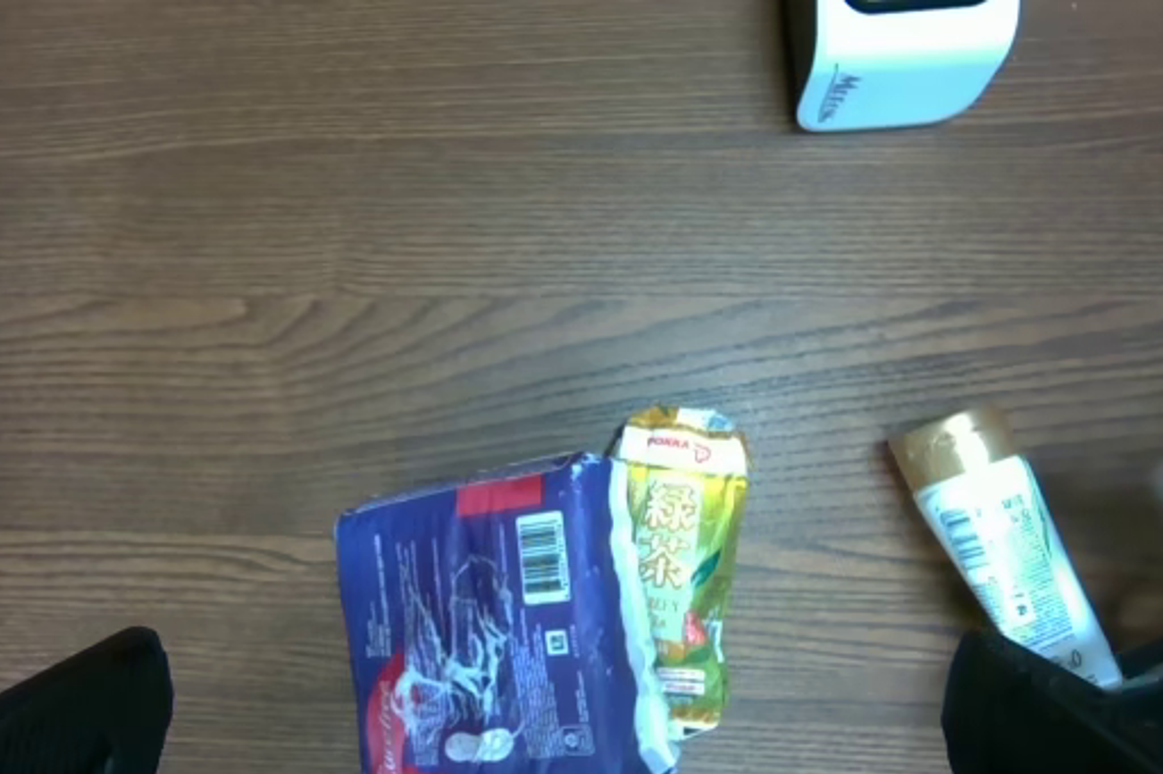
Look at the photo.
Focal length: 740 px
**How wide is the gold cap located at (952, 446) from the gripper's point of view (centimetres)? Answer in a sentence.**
The breadth of the gold cap located at (952, 446) is about 2.5cm.

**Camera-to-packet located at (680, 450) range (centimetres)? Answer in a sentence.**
In this image, the depth of the packet located at (680, 450) is roughly 32.6cm.

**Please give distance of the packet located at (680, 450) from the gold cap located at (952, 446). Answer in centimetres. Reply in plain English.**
Straight-line distance, the packet located at (680, 450) to the gold cap located at (952, 446): 11.7cm.

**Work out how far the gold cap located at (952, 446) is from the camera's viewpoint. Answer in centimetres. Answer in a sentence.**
The gold cap located at (952, 446) has a depth from the camera of 31.7cm.

